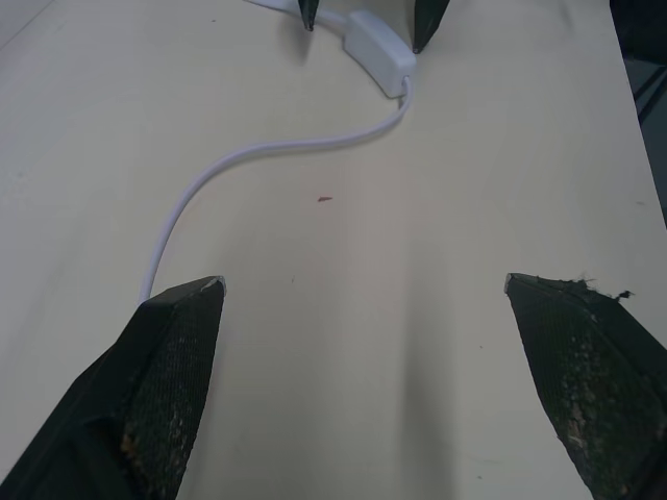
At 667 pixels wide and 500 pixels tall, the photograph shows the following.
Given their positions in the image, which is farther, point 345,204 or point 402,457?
point 345,204

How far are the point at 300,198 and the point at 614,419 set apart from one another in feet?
0.51

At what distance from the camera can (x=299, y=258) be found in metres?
0.18

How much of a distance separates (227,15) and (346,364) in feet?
0.82

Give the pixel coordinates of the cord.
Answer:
(263, 149)

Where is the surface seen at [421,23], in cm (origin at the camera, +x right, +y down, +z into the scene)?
(5.4, -14.1, 25.0)

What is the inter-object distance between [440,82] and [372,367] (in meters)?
0.18

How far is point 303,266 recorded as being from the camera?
0.18 m

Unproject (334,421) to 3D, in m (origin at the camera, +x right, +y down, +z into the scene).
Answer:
(0.000, 0.061, 0.146)

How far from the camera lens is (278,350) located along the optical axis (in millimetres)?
159

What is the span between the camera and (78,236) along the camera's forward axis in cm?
18.5

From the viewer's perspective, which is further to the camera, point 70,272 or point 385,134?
point 385,134

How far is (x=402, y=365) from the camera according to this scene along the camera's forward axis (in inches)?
6.21

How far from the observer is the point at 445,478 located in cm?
13.7

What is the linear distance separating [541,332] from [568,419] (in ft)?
0.06

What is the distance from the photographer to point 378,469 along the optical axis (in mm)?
139

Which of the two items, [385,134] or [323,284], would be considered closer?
[323,284]

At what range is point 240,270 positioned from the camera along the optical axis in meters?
0.18
